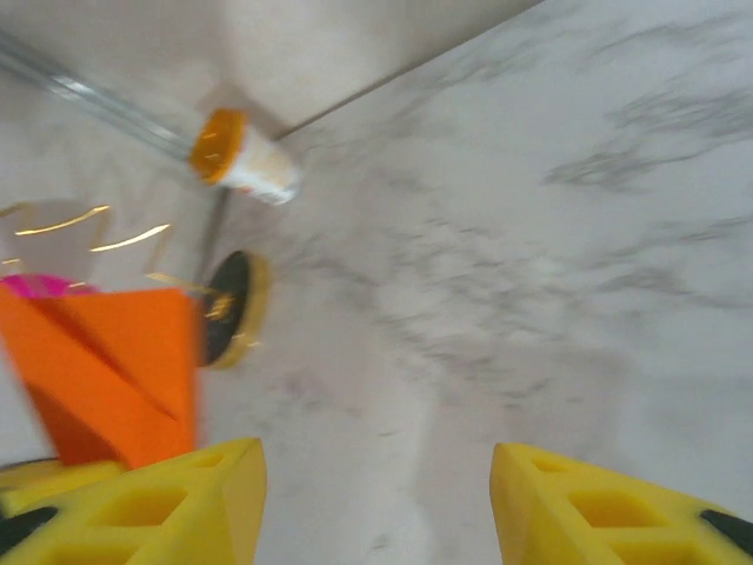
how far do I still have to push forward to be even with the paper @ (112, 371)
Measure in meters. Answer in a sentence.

Measured along the approach axis, the fingertips are short of the paper @ (112, 371) by 0.095 metres.

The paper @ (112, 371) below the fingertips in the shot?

No.

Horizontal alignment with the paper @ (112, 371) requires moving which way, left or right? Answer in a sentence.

The lateral correction needed for the paper @ (112, 371) is to the left.

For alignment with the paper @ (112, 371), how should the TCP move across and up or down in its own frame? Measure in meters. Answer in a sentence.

To center the paper @ (112, 371) on the tool axis, the gripper moves 0.116 metres to the left and 0.045 metres down.

